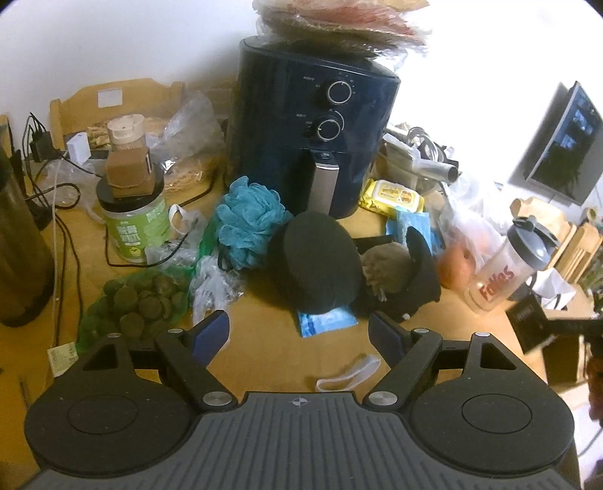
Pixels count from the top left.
distance from the point at 395,385 to the air fryer at 313,140?
[a] 52.0cm
[b] 13.5cm
[c] 33.2cm
[d] 21.2cm
Answer:
c
Estimate depth: the point at 211,178.
[a] 80.5cm
[b] 49.9cm
[c] 129.7cm
[d] 31.0cm
Answer:
b
Would you say the air fryer at 313,140 lies more than 80cm from where the camera is?
[a] No
[b] Yes
Answer:
a
Checking: how far is the point at 276,244 from my camera right now?
[a] 62.4cm
[b] 30.6cm
Answer:
b
the depth at the point at 242,230?
[a] 33.0cm
[b] 21.2cm
[c] 51.4cm
Answer:
a
